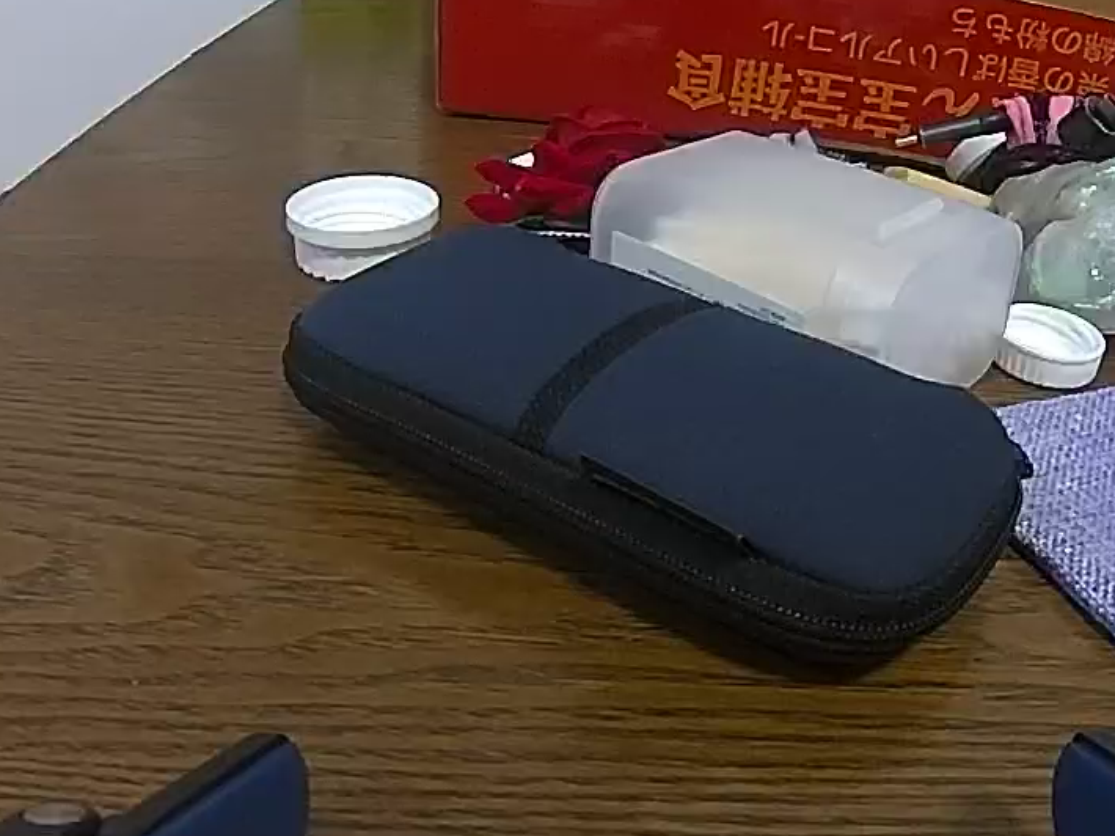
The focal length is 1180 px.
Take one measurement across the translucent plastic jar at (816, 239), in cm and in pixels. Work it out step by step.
Actual size ≈ 10.0 cm
Edge pixels: (617, 168), (1009, 308)
Apparent size = sqrt((1009 - 617)^2 + (308 - 168)^2) = 416 px
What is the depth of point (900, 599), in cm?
17.7
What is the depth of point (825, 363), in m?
0.218
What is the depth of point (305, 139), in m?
0.395
